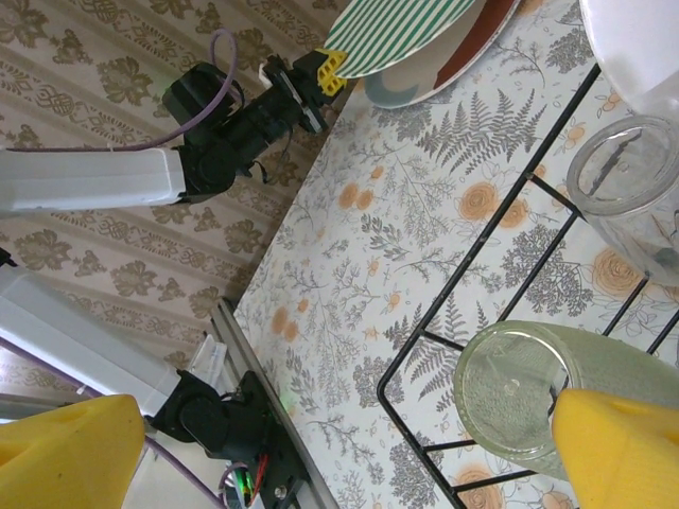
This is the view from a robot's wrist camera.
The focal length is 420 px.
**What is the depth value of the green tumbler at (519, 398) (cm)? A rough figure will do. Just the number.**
17

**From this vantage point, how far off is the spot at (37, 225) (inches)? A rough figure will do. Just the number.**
24

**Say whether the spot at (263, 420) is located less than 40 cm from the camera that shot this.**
No.

